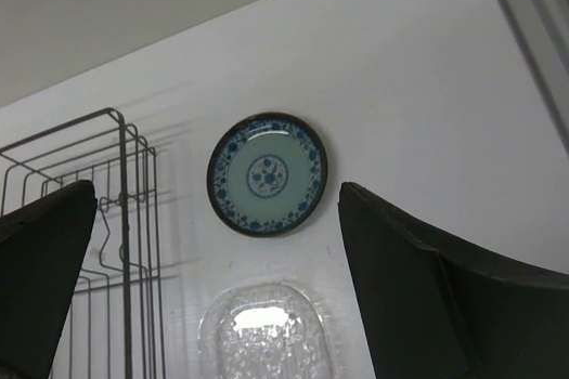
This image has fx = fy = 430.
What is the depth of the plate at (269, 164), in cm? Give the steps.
Physical span ≈ 14.7 cm
Opposite edges: (267, 113), (267, 235)
Apparent span = 235 - 113 = 122 px
Distance from the camera = focal length * physical span / apparent span = 430 * 14.7 / 122 = 51.8 cm
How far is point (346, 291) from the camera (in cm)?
42.9
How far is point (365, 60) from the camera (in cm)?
50.3
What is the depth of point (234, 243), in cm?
50.1
